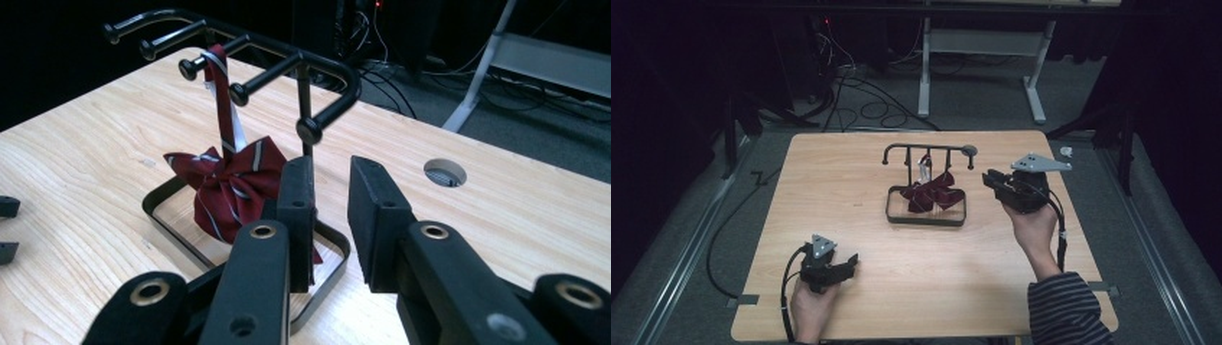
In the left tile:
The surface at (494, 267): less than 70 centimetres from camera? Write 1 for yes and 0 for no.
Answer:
1
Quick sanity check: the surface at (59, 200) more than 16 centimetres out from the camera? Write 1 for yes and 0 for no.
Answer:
1
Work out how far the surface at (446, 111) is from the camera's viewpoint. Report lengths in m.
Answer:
Approximately 1.566 metres.
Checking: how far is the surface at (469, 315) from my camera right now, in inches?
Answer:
About 1.9 inches from the camera.
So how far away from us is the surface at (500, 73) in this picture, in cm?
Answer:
About 171.4 centimetres.
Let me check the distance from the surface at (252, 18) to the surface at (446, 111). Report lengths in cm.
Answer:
That's roughly 103.9 centimetres.
